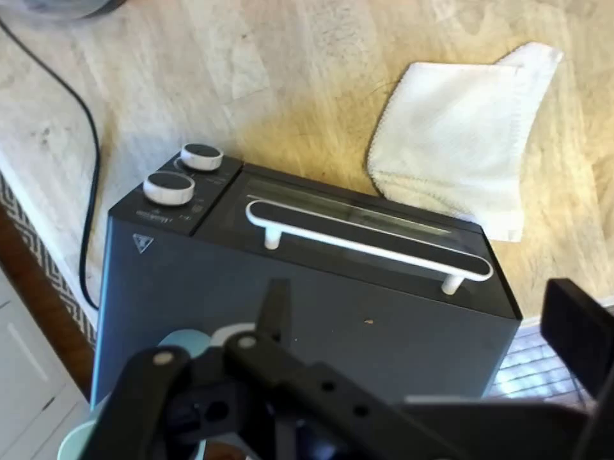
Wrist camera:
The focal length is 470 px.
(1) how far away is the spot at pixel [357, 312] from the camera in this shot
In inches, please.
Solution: 15in.
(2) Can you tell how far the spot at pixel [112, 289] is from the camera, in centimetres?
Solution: 41cm.
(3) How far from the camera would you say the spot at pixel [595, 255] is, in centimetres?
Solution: 56cm.
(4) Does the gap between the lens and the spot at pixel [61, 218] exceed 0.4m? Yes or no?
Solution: Yes.
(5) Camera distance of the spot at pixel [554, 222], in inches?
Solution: 22in.
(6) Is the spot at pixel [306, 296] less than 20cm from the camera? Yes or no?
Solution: No.
